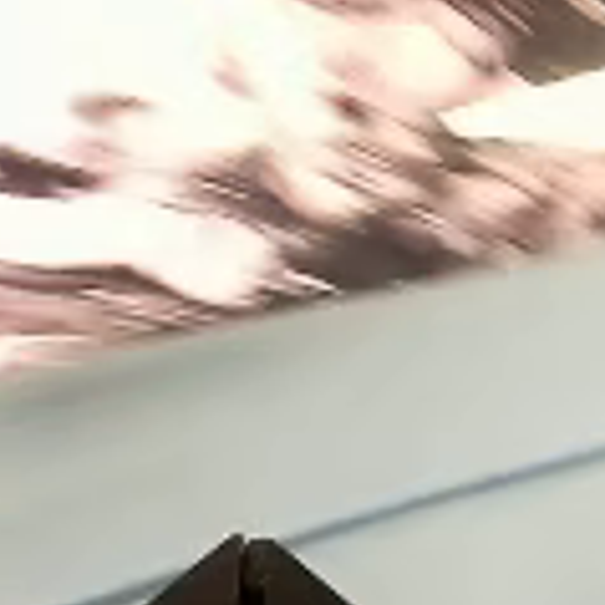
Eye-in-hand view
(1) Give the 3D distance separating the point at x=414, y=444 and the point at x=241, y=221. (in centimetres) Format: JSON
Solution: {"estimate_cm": 8.6}
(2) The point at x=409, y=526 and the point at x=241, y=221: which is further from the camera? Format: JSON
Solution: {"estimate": "point at x=409, y=526"}
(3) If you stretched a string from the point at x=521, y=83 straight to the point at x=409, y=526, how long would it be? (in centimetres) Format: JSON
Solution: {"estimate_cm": 12.4}
